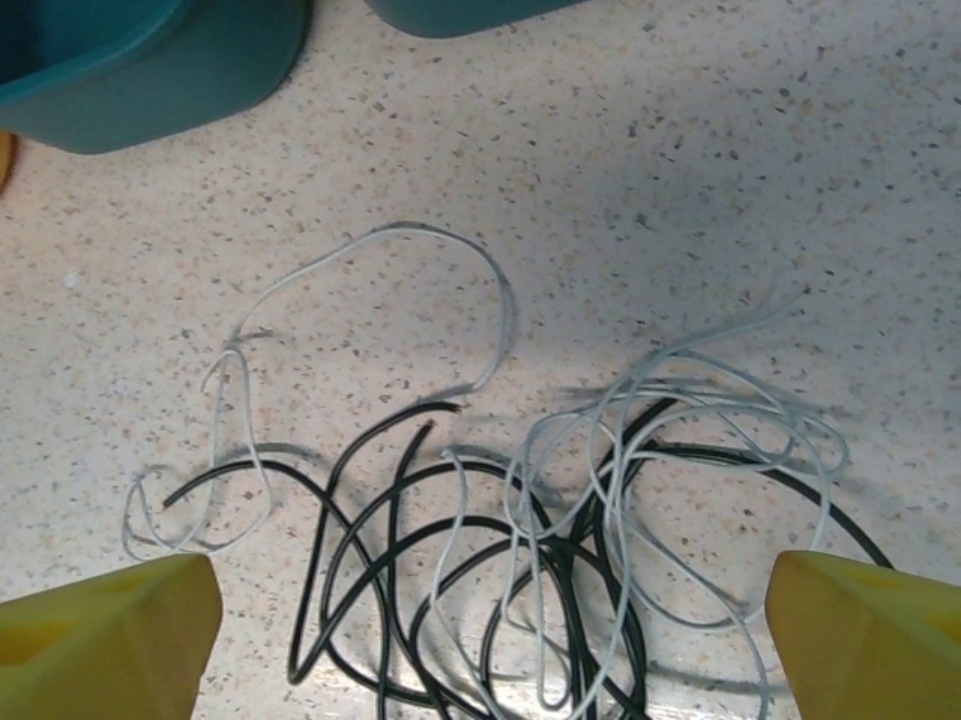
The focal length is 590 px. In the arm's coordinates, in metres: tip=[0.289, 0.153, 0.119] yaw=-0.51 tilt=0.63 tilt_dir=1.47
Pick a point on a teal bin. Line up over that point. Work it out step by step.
Teal bin: pixel (101, 75)
Going straight down, the gripper lands at: (577, 509)
Error right in the picture ~ -0.146 m
Error up in the picture ~ 0.142 m
Picture right, in the arm's axes = (cos(yaw), sin(yaw)) = (cos(-0.51), sin(-0.51)) = (0.873, -0.488)
Picture up, in the arm's axes = (-sin(yaw), cos(yaw)) = (0.488, 0.873)
Move = error right * picture right + error up * picture up = -0.146 * (0.873, -0.488) + 0.142 * (0.488, 0.873) = (-0.058, 0.195) m
Target = tip + move = (0.289, 0.153) + (-0.058, 0.195) = (0.231, 0.348) m
Length of the move = sqrt((-0.058)**2 + 0.195**2) = 0.203 m
Lined up before moving (within 0.02 m)? 0.203 >= 0.02, so no
